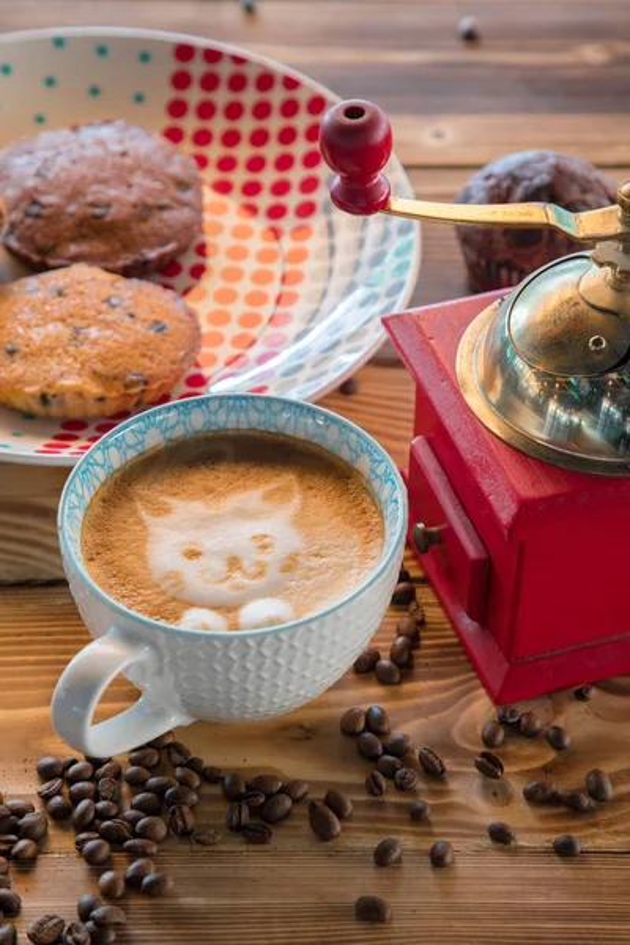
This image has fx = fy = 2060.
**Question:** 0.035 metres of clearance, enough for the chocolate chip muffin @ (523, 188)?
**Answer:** No.

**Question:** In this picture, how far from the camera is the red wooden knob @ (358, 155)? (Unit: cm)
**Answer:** The red wooden knob @ (358, 155) sits about 60.2 centimetres away.

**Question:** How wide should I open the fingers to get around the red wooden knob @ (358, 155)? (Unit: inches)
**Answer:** Roughly 0.8 inches.

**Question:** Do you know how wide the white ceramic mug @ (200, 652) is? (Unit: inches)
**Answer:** 4.0 inches, roughly.

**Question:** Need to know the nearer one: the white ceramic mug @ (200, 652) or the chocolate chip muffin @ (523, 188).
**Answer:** the white ceramic mug

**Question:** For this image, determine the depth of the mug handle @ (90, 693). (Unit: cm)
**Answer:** Approximately 60.3 centimetres.

